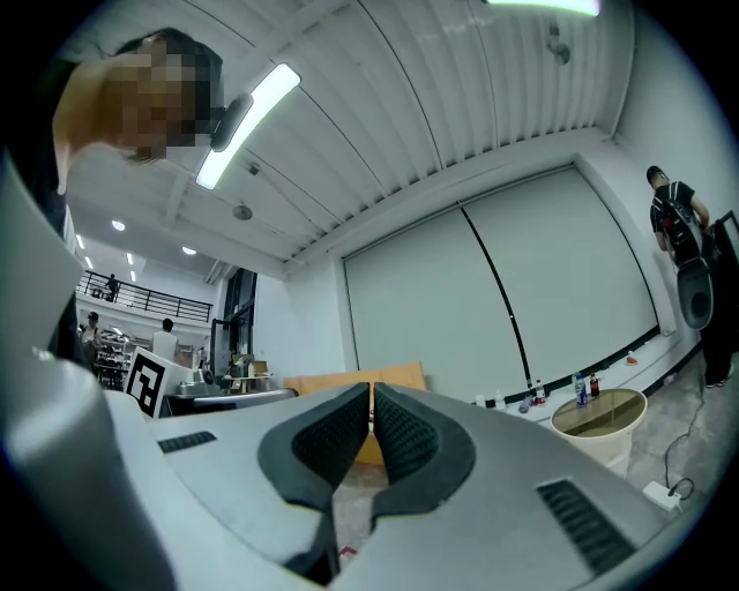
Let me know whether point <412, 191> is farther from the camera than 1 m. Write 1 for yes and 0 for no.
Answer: 1
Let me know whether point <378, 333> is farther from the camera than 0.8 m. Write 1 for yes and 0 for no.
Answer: 1
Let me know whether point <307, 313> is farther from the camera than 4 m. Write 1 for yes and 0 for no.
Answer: 0
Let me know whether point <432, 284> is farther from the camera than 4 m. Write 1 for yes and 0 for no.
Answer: 0
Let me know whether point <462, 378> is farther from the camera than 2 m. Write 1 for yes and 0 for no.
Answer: 0
